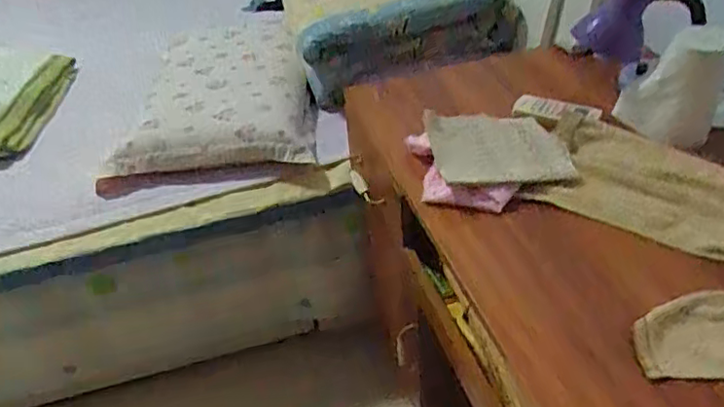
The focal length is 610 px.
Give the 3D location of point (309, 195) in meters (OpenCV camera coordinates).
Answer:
(-0.106, -0.017, 1.239)

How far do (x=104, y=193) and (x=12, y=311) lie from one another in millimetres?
285

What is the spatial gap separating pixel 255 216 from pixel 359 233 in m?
0.213

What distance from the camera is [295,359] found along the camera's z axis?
1.410 meters

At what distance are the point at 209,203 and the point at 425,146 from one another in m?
0.511

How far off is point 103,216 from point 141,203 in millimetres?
78

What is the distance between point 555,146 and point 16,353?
1.099m

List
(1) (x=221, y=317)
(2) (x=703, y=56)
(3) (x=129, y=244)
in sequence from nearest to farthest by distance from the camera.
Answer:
(2) (x=703, y=56)
(3) (x=129, y=244)
(1) (x=221, y=317)

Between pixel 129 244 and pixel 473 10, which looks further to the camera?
pixel 473 10

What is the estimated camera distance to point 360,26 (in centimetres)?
127.1

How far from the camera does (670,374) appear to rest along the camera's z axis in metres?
0.588

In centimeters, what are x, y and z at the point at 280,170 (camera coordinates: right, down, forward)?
(-16.4, -6.6, 122.8)

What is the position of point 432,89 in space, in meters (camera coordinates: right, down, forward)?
(0.151, -0.244, 1.304)

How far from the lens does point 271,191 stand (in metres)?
1.229

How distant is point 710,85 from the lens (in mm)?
792

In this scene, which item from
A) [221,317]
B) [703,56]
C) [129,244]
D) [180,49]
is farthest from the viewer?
[180,49]

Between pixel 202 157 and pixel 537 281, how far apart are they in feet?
2.341

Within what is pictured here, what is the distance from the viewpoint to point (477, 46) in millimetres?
1390

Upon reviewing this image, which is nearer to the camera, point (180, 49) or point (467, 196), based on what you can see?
point (467, 196)

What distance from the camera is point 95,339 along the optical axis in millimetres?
1247

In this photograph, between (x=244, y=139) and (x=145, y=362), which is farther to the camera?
(x=145, y=362)

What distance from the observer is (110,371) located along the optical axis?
1305 mm

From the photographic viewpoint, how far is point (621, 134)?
34.64 inches
